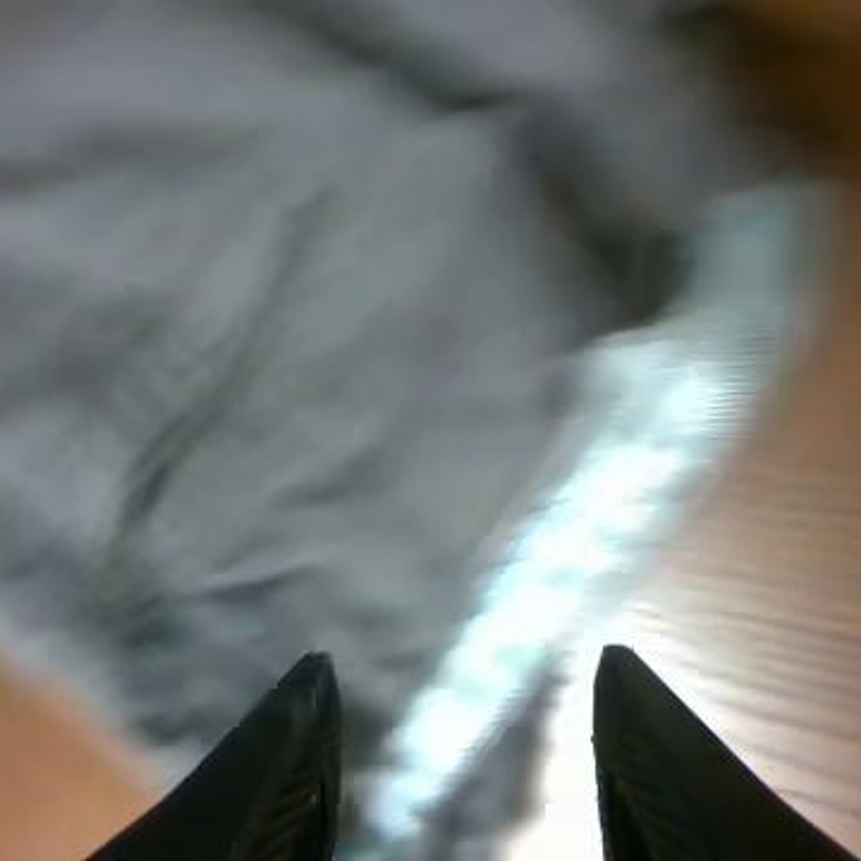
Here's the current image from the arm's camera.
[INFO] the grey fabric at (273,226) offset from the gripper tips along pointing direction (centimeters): 17.4
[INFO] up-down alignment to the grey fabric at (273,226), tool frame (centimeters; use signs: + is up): 2.8
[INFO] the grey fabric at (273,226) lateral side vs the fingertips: left
